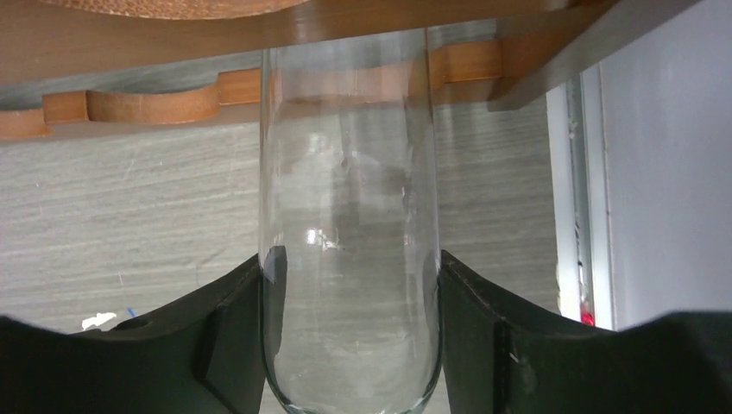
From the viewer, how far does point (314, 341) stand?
10.6 cm

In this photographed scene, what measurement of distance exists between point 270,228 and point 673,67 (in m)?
0.18

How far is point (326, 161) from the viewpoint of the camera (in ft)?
0.36

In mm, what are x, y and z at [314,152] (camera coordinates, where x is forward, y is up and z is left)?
(110, 18, 14)

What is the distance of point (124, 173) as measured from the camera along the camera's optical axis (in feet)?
0.74

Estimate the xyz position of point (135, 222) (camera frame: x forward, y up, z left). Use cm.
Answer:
(22.8, -0.7, 13.9)

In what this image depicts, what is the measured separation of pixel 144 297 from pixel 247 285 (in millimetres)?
169

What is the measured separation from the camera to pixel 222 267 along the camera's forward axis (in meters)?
0.22

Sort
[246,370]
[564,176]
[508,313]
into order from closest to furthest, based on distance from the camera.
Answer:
1. [508,313]
2. [246,370]
3. [564,176]

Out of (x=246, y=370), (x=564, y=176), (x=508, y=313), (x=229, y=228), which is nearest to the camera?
(x=508, y=313)

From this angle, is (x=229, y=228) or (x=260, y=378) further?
(x=229, y=228)

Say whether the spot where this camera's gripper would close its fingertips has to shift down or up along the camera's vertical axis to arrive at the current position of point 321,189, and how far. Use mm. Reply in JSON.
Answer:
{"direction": "up", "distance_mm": 25}

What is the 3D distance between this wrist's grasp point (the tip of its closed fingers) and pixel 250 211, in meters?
0.09

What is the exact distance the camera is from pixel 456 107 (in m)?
0.18

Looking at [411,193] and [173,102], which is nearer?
[411,193]

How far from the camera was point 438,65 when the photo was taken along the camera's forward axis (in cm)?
15.3

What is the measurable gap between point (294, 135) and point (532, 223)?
131mm

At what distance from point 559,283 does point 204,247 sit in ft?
0.64

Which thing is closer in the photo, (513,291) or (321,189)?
(321,189)

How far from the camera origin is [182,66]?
0.21 meters

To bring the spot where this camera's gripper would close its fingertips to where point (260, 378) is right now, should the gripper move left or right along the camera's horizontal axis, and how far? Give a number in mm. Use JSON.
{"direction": "left", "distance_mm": 29}

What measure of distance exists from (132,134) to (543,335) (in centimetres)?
23.9

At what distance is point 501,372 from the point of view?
0.07 metres

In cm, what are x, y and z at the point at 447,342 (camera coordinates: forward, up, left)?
(11.9, -4.2, -2.8)

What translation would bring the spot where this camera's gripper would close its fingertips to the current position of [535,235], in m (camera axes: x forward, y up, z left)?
(0.036, 0.006, -0.090)

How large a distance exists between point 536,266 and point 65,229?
0.934ft

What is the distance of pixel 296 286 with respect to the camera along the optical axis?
0.11 metres
